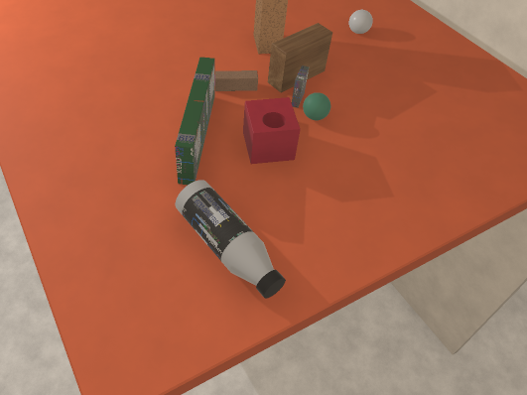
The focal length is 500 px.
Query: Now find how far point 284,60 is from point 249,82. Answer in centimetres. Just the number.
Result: 6.6
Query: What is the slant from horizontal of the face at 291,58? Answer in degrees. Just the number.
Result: 89
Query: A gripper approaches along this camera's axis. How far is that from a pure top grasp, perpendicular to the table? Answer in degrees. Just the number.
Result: 39
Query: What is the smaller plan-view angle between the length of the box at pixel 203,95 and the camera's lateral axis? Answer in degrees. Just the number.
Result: 85
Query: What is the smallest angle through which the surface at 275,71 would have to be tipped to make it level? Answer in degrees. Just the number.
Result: 90
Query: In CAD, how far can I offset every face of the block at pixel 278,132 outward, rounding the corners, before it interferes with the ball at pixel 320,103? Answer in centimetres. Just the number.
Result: 3.3
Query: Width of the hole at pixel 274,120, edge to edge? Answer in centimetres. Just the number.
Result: 3.1
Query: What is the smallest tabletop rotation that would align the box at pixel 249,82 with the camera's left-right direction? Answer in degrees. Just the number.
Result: 6
